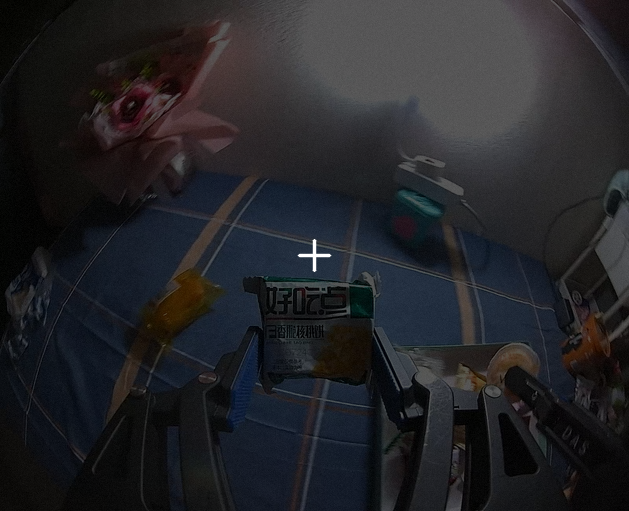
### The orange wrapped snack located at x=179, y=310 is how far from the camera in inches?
9.7 inches

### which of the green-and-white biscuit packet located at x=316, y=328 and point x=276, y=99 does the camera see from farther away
point x=276, y=99

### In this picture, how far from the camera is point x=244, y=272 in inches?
13.0 inches

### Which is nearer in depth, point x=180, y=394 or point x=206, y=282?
point x=180, y=394

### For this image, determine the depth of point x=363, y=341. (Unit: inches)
4.2 inches

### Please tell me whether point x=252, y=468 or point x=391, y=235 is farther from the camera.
point x=391, y=235

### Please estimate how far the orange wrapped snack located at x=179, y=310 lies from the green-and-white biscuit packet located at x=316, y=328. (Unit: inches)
8.2 inches

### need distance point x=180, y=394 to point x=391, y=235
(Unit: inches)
16.3 inches

